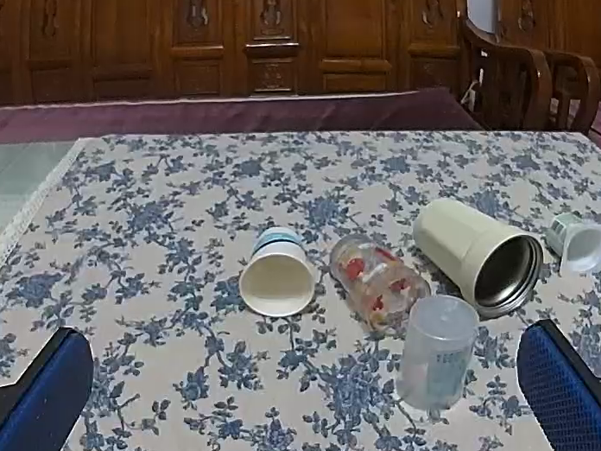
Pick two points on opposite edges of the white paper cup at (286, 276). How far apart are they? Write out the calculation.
Actual size ≈ 6.8 cm
Opposite edges: (250, 260), (314, 289)
Size in pixels = √((314 − 250)² + (289 − 260)²) = 70 px
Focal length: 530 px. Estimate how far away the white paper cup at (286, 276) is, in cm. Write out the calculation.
Distance from the camera = focal length × actual size ÷ size in pixels = 530 × 6.8 ÷ 70 = 51.5 cm
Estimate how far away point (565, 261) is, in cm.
55.1
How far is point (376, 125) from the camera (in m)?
1.32
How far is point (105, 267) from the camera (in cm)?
57.4
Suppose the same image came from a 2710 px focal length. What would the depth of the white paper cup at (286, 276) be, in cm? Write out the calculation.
Distance from the camera = focal length × actual size ÷ size in pixels = 2710 × 6.8 ÷ 70 = 263.3 cm
